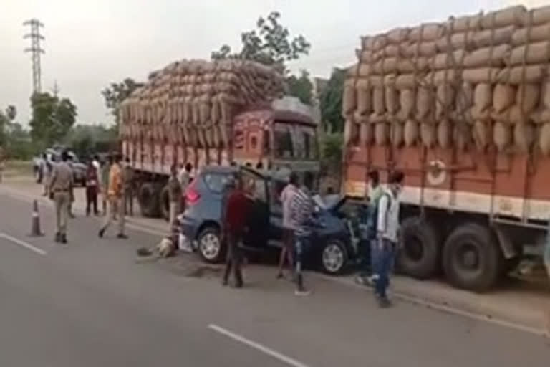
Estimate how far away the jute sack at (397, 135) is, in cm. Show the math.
Endpoints: (397, 121), (397, 147)
True span ≈ 40.4 cm
Span in pixels = 147 − 121 = 26 px
Focal length ≈ 870 px
Depth = focal length × true span / span in pixels = 870 × 40.4 / 26 = 1351.8 cm
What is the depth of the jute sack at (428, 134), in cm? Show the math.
Endpoints: (427, 123), (427, 147)
True span ≈ 36.2 cm
Span in pixels = 147 − 123 = 24 px
Depth = focal length × true span / span in pixels = 870 × 36.2 / 24 = 1312.3 cm
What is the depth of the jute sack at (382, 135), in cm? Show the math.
Endpoints: (381, 122), (381, 145)
True span ≈ 37.3 cm
Span in pixels = 145 − 122 = 23 px
Depth = focal length × true span / span in pixels = 870 × 37.3 / 23 = 1410.9 cm
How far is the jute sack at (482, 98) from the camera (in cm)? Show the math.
Endpoints: (482, 82), (482, 110)
True span ≈ 40.0 cm
Span in pixels = 110 − 82 = 28 px
Depth = focal length × true span / span in pixels = 870 × 40.0 / 28 = 1242.9 cm
